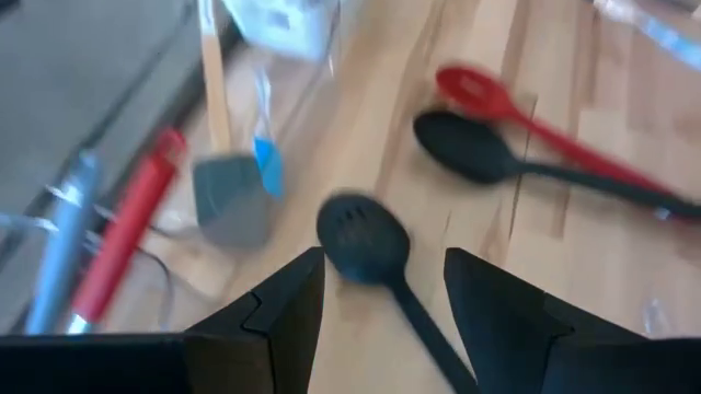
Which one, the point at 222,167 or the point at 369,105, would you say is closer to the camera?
the point at 222,167

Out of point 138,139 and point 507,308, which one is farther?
point 138,139

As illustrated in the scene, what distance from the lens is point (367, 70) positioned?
1.347ft

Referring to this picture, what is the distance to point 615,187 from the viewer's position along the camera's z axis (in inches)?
11.97

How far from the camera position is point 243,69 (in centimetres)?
42.5

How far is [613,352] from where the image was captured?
4.6cm

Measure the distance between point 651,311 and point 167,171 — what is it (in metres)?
0.366

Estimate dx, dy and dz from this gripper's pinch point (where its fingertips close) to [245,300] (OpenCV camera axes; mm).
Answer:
(-32, 1, -39)

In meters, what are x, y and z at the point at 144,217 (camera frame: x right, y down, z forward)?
(-0.122, 0.010, 0.206)

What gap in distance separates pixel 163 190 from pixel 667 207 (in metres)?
0.388

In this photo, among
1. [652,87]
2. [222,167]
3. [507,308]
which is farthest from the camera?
[652,87]

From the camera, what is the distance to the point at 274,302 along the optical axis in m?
0.070

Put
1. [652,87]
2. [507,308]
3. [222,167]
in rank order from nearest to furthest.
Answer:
1. [507,308]
2. [222,167]
3. [652,87]

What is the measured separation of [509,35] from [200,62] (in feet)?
1.200

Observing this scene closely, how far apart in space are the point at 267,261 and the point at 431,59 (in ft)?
0.946

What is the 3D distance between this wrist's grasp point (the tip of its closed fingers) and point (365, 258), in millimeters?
181

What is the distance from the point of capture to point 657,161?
1.089ft

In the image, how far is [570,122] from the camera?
35.9cm

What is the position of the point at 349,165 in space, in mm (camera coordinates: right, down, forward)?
(-4, -35, 358)

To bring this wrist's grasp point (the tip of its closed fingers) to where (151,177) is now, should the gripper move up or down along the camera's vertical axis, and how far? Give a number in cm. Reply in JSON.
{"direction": "up", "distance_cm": 3.2}

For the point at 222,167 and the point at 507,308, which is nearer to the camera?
the point at 507,308

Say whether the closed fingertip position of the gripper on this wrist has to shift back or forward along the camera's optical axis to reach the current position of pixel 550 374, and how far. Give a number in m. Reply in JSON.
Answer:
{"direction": "back", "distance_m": 0.051}

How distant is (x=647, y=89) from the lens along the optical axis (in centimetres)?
36.8

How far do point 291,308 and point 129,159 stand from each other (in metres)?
0.372

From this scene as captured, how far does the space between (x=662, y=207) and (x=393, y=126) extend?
24.8 centimetres

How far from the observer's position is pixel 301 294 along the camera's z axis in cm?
7.7

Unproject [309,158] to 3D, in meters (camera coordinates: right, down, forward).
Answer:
(-0.046, -0.043, 0.366)
